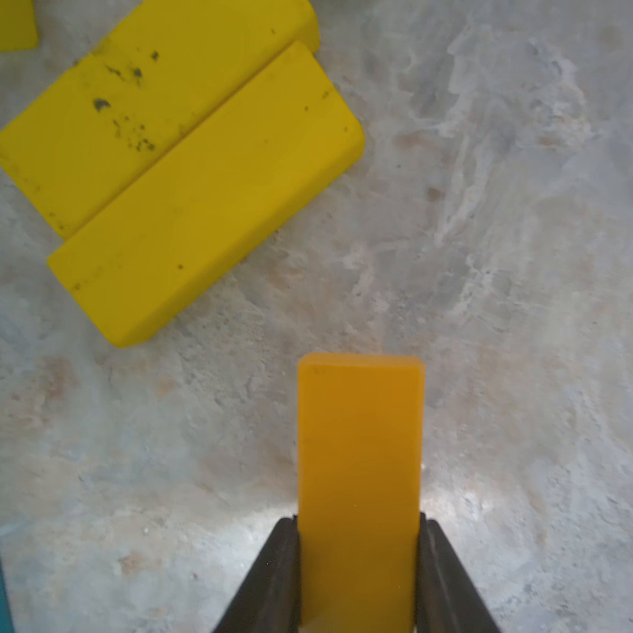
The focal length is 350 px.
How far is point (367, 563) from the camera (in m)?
0.078
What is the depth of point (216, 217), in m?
0.088
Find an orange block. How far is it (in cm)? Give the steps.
Location: (360, 394)
Edge pixels: (298, 492), (418, 494)
Apparent size = √((418 − 298)² + (494 − 492)²) = 120 px
True size ≈ 2.7 cm
Distance = focal length × true size ÷ apparent size = 350 × 2.7 ÷ 120 = 7.9 cm
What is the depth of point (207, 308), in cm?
10.3
